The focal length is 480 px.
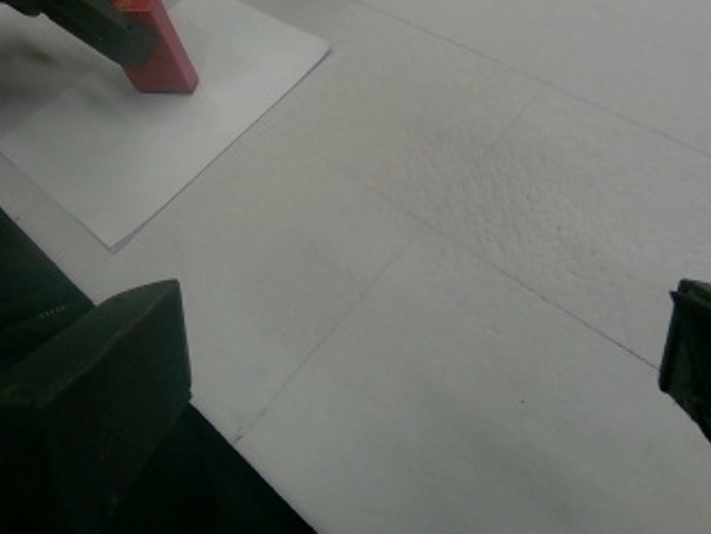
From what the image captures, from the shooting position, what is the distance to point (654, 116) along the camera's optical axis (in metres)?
0.199

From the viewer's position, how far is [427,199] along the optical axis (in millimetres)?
198

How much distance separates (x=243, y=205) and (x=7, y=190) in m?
0.121

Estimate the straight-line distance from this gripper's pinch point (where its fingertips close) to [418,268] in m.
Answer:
0.074

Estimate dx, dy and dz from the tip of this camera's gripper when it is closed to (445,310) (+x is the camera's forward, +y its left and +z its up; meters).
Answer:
(0.064, -0.019, -0.009)

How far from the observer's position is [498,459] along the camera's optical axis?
0.151 metres

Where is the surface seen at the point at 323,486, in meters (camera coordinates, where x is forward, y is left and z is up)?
(0.156, 0.010, -0.071)

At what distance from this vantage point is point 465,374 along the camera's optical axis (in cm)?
16.4

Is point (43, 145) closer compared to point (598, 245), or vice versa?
point (598, 245)

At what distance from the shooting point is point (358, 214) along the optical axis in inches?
7.87

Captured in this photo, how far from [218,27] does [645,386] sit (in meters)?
0.267

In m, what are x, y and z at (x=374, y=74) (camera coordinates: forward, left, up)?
(0.235, -0.010, 0.094)

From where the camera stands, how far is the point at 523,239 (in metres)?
0.183

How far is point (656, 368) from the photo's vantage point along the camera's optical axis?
15.4 cm

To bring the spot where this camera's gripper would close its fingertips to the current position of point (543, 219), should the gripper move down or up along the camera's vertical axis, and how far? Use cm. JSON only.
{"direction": "up", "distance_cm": 2.5}

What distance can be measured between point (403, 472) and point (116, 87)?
237 millimetres

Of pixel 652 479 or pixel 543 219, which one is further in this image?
pixel 543 219

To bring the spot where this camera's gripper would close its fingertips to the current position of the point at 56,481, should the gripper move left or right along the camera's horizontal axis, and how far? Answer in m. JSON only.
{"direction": "left", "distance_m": 0.049}

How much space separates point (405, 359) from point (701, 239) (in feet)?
0.389

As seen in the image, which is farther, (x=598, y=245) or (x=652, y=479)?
(x=598, y=245)

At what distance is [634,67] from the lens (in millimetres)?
213

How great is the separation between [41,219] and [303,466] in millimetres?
167

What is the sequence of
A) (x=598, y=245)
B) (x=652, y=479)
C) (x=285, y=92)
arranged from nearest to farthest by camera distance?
(x=652, y=479) → (x=598, y=245) → (x=285, y=92)

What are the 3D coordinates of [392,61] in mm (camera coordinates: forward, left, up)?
(237, -18, 101)

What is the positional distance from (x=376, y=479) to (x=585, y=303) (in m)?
0.094

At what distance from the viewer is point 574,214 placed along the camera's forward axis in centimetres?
18.4

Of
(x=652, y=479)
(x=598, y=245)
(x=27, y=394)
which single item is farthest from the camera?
(x=598, y=245)
